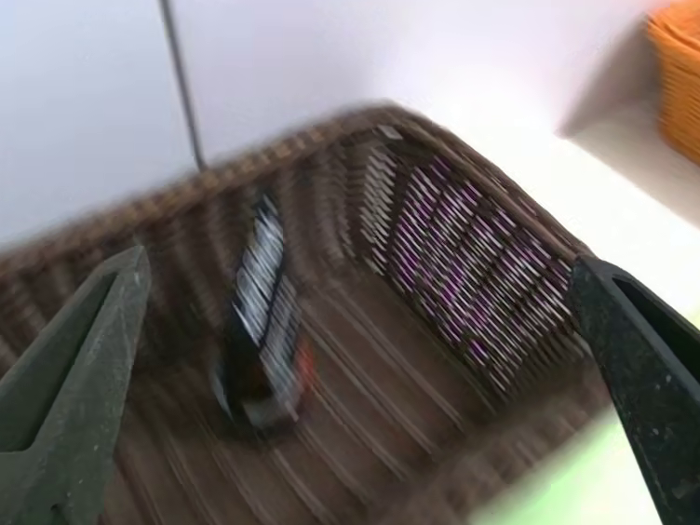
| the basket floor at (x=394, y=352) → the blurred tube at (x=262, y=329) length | 10.6 cm |
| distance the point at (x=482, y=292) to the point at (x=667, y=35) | 24.6 cm |
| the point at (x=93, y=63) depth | 23.5 cm |
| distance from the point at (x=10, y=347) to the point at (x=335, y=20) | 22.0 cm |
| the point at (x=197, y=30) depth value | 25.2 cm |
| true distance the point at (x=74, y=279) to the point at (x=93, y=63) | 9.9 cm |
